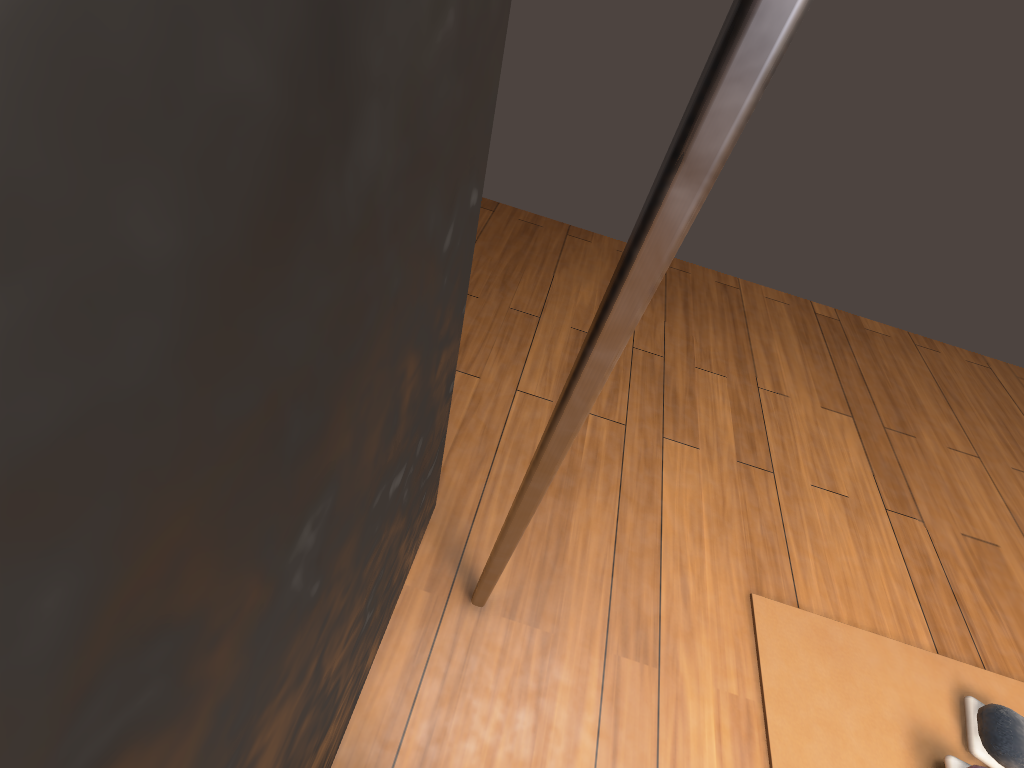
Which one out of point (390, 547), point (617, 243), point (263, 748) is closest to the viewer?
point (263, 748)

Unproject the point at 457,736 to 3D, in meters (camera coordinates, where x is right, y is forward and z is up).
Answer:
(-0.109, 0.889, -0.705)

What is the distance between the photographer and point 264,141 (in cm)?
7.9

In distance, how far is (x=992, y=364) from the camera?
2238 mm

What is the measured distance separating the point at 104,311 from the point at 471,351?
1534 mm

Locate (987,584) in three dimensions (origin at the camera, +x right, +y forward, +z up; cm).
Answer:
(146.8, 137.2, -61.9)

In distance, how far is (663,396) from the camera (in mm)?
1630

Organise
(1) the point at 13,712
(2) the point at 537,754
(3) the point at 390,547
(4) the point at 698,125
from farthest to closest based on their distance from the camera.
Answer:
(2) the point at 537,754 > (3) the point at 390,547 > (4) the point at 698,125 > (1) the point at 13,712

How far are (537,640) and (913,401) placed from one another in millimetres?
1952

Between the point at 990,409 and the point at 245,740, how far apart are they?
287.7 cm

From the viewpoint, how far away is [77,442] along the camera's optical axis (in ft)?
0.20

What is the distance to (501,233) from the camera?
2.13m

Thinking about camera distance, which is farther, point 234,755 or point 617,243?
point 617,243

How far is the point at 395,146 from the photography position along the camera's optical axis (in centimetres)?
13.1

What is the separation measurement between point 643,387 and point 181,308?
165.7cm

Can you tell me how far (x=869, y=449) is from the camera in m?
1.66

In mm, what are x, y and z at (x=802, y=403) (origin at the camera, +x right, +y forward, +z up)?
(1148, 1757, -77)

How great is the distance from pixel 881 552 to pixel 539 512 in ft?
3.56

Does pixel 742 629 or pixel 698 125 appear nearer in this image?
pixel 698 125

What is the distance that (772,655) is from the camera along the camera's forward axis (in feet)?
3.60

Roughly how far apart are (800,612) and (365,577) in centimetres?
133.6

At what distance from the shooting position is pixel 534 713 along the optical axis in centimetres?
93.8

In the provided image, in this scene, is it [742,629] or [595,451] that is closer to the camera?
[742,629]
